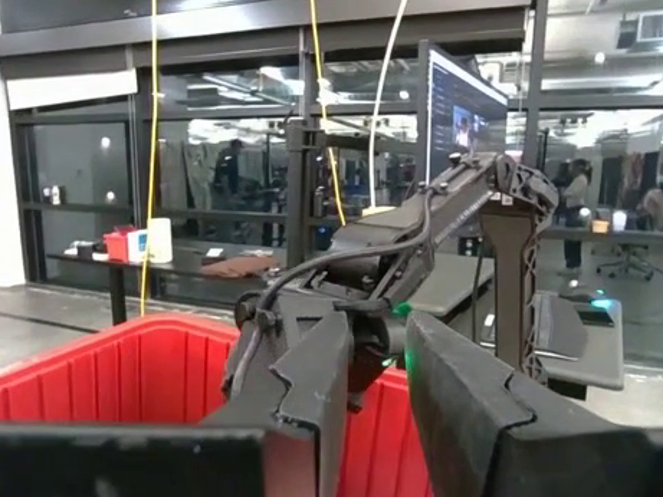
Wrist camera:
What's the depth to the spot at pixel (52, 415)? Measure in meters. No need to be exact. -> 0.47 meters
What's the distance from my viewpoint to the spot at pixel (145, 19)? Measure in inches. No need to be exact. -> 145 inches
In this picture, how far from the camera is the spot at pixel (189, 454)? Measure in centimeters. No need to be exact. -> 3 centimeters
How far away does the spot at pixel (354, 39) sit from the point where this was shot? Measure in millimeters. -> 3312 millimeters
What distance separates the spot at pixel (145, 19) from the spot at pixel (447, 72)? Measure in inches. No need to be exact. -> 141 inches
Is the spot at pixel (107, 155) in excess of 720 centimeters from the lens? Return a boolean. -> false
